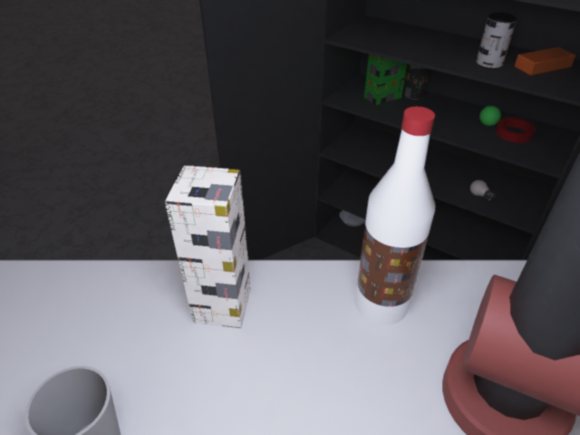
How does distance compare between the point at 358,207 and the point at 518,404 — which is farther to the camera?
the point at 358,207

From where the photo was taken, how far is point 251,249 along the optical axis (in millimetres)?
1730

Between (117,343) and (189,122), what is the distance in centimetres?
208.0

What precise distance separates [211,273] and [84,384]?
18.0 centimetres

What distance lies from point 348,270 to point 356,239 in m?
1.159

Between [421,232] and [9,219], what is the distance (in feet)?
6.406

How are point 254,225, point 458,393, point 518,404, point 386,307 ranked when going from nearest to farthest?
point 518,404
point 458,393
point 386,307
point 254,225

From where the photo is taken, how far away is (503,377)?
18.07 inches

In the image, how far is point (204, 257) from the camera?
1.816ft

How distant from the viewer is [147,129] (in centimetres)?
251.4

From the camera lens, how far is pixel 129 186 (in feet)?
7.024

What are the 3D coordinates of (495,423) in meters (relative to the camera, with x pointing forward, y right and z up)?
(0.506, 0.220, -0.221)

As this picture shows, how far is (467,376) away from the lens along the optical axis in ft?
1.795

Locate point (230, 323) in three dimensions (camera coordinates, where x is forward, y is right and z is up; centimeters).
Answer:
(63.5, -8.0, -14.4)

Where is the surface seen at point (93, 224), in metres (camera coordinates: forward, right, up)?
(1.949, -0.812, -0.028)

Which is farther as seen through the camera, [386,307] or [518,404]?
[386,307]

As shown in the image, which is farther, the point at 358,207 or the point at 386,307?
the point at 358,207

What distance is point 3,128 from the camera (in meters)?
2.525

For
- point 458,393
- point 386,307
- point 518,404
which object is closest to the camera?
point 518,404

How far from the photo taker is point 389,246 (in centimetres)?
54.7

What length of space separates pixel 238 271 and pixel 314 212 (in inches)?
48.07

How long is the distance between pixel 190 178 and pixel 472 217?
1367 millimetres

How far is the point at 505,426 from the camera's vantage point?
50.3 centimetres
